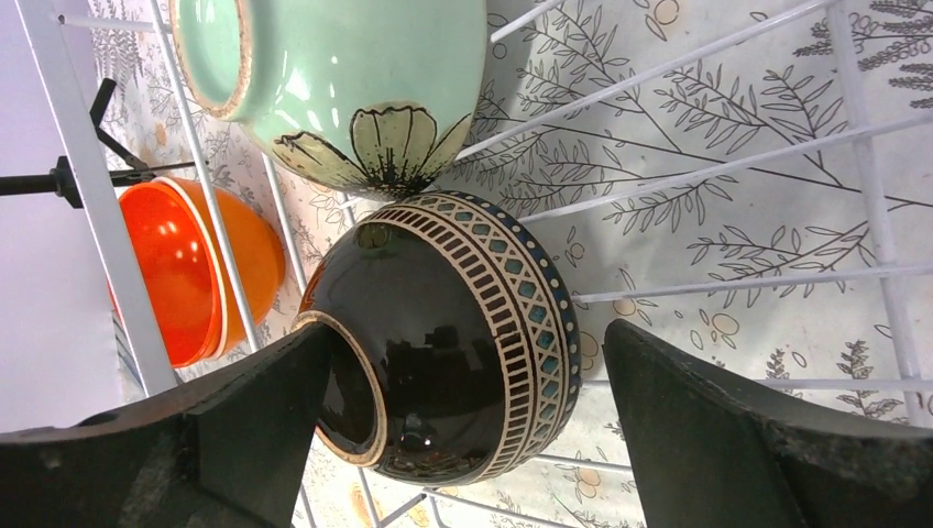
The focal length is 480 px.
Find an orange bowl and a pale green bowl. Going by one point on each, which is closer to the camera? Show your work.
Orange bowl: pixel (176, 257), depth ≈ 31.2 cm
Pale green bowl: pixel (344, 77), depth ≈ 13.7 cm
Compare the depths: 13.7 < 31.2
Closer to the camera: pale green bowl
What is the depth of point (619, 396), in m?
0.134
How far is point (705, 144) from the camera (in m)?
0.145
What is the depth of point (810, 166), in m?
0.130
